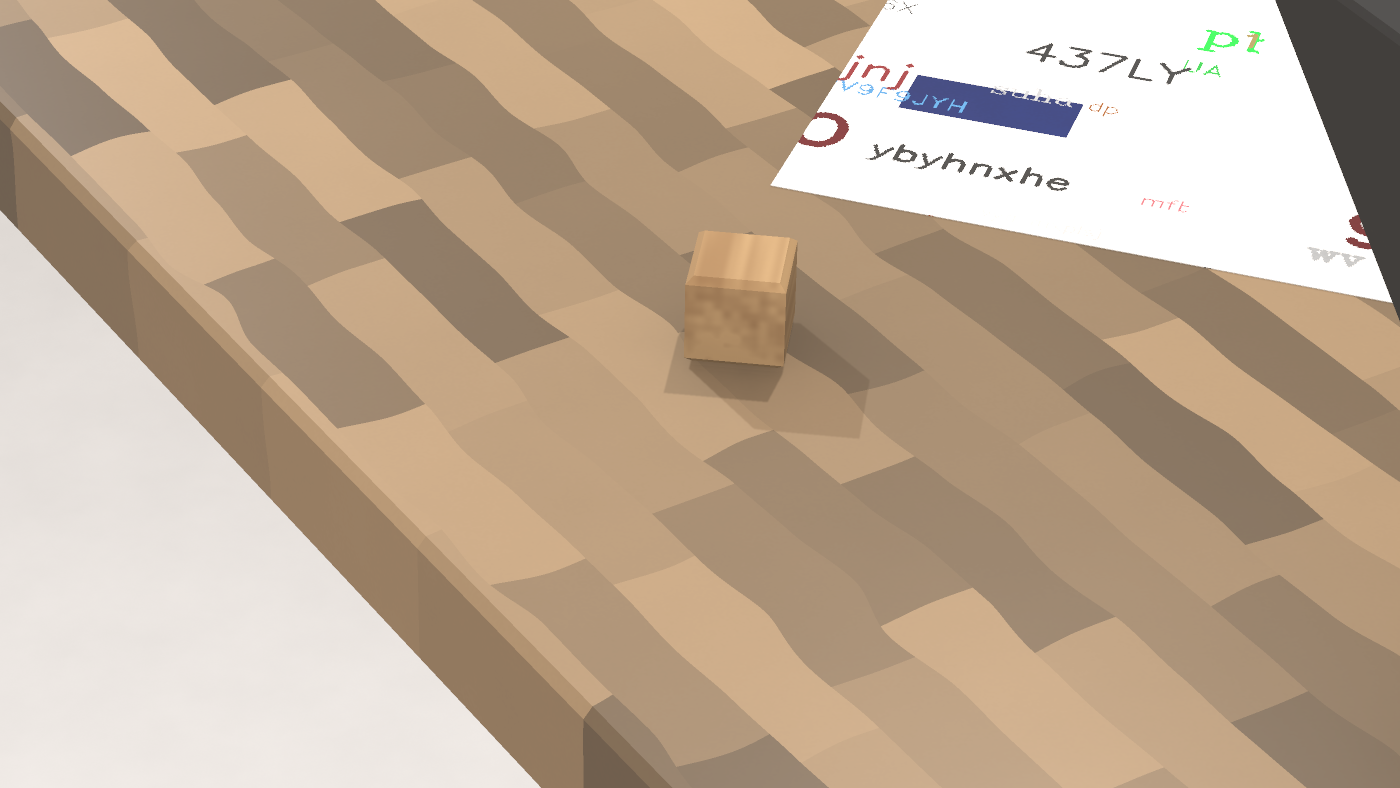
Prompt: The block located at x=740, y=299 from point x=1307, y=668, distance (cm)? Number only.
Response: 13.9

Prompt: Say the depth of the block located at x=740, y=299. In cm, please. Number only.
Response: 76.6

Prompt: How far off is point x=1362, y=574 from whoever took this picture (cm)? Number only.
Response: 72.2

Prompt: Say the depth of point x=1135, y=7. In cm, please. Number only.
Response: 90.4

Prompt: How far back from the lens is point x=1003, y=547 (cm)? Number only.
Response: 72.7

